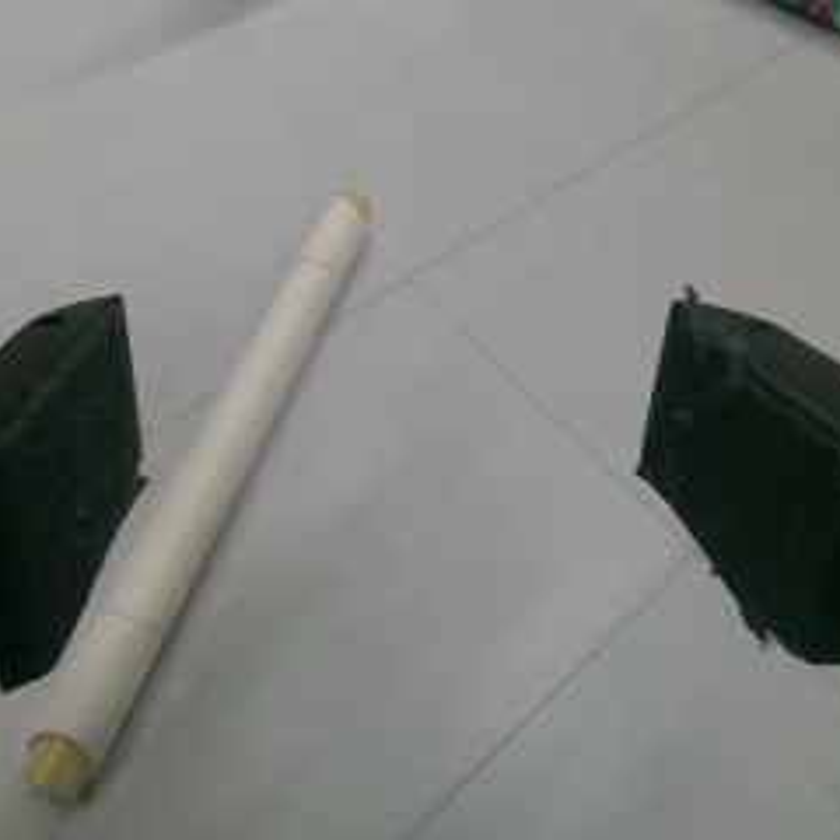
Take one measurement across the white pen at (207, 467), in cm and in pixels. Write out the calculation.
Real size ≈ 14.3 cm
Edges: (42, 792), (349, 190)
Size in pixels = √((349 − 42)² + (792 − 190)²) = 676 px
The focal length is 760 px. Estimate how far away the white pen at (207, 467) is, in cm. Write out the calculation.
Distance from the camera = focal length × real size ÷ size in pixels = 760 × 14.3 ÷ 676 = 16.1 cm
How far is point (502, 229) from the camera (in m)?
0.20
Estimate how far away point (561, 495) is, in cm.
16.3
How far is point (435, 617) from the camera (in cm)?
14.7
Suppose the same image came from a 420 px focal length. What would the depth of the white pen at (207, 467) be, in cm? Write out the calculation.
Distance from the camera = focal length × real size ÷ size in pixels = 420 × 14.3 ÷ 676 = 8.9 cm
